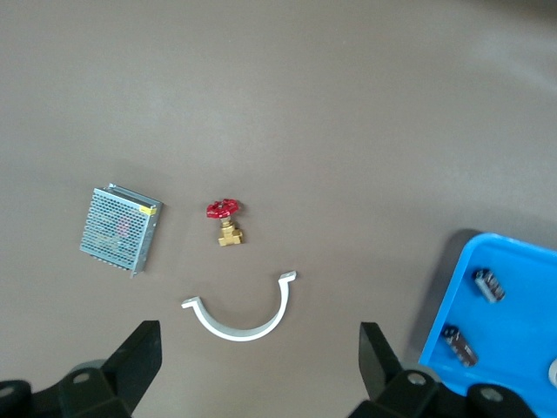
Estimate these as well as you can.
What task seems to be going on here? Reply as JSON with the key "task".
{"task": "A gripper seems to be picking up or sorting small parts, perhaps into the blue tray."}

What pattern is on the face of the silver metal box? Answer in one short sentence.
It is covered with a grid of small holes.

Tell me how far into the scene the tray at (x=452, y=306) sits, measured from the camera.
Approximately 0.542 m

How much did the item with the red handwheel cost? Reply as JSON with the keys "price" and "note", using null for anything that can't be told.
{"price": null, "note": "The photo doesn't show what it cost."}

